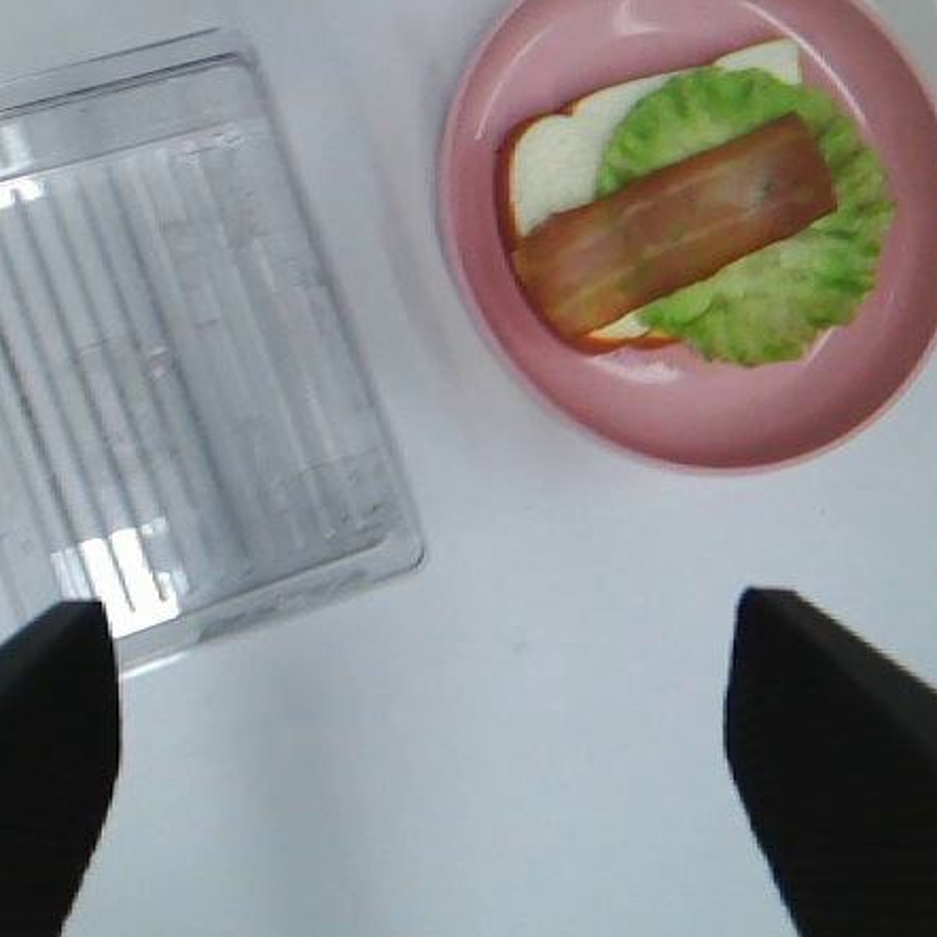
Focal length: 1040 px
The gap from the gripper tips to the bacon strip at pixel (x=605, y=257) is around 11.2 inches.
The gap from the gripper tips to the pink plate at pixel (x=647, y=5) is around 14.3 inches.
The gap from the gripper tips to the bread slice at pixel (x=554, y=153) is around 12.0 inches.
